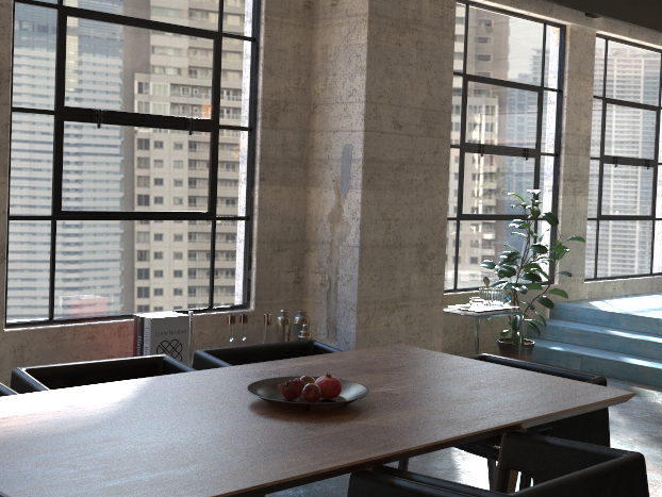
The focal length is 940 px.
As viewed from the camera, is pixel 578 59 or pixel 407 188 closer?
pixel 407 188

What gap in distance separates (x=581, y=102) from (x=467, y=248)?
2.13m

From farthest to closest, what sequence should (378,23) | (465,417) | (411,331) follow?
(411,331) → (378,23) → (465,417)

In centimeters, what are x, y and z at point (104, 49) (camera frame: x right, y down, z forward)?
(-139, -123, 582)

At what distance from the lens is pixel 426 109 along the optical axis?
6.87 meters

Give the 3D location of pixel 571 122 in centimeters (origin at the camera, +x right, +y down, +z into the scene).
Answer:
(235, -123, 912)

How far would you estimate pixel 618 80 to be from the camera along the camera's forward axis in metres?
9.78

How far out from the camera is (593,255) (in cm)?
969

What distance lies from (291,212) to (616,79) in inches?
183

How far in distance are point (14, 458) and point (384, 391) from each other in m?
1.44

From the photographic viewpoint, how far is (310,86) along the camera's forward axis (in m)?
6.85

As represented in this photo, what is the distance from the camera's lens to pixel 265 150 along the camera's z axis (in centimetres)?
663

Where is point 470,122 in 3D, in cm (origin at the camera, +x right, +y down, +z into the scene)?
(123, -110, 821)

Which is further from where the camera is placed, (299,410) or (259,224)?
(259,224)

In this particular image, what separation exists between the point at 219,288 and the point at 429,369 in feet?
9.13

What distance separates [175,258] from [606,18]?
5386 millimetres

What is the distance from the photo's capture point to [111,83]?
19.3 feet

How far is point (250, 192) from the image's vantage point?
21.7 ft

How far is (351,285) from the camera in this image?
259 inches

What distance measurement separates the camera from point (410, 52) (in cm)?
671

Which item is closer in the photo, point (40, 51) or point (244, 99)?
point (40, 51)

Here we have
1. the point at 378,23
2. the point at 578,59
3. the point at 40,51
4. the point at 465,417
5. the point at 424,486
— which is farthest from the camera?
the point at 578,59

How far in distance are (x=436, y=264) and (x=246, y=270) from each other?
1.45m
